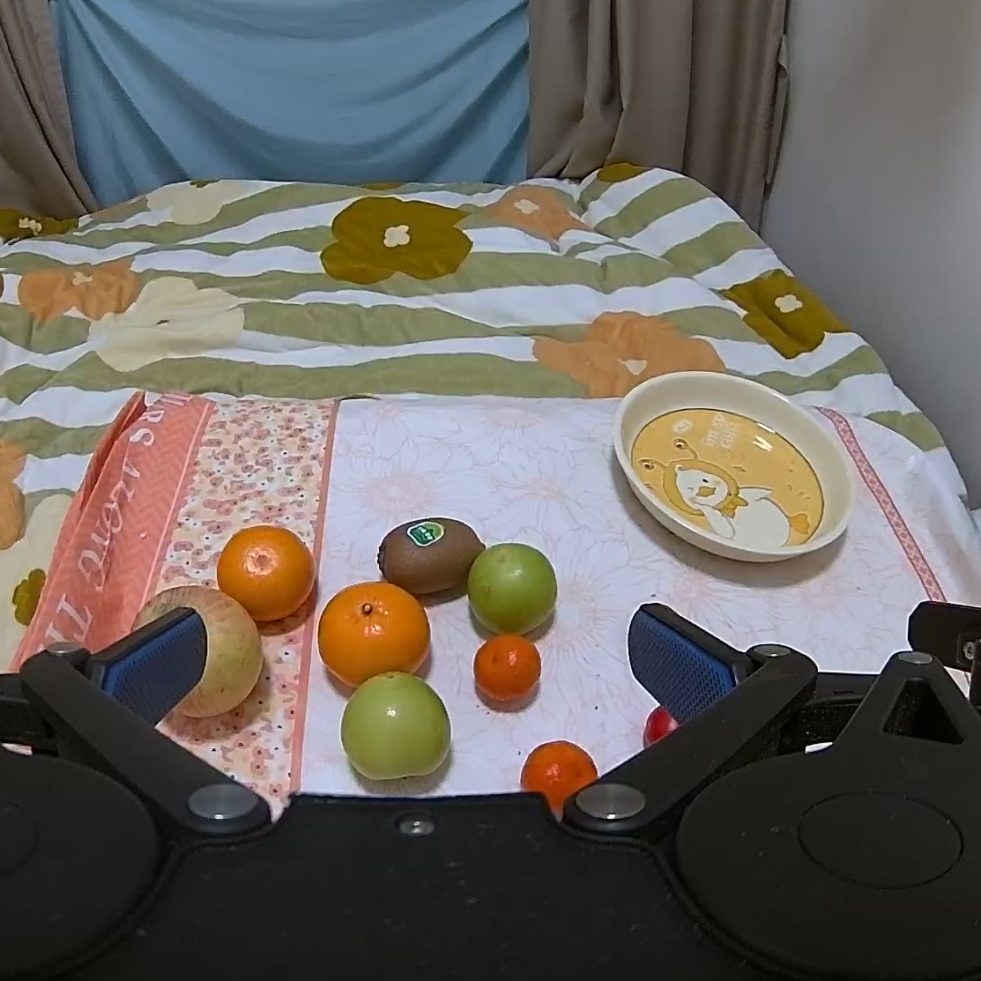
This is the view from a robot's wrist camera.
Input: To land on the apple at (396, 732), should the kiwi move up or down on screen?
Output: Down.
Input: Is the 4 in opening of the gripper too small for the kiwi?
Output: Nope.
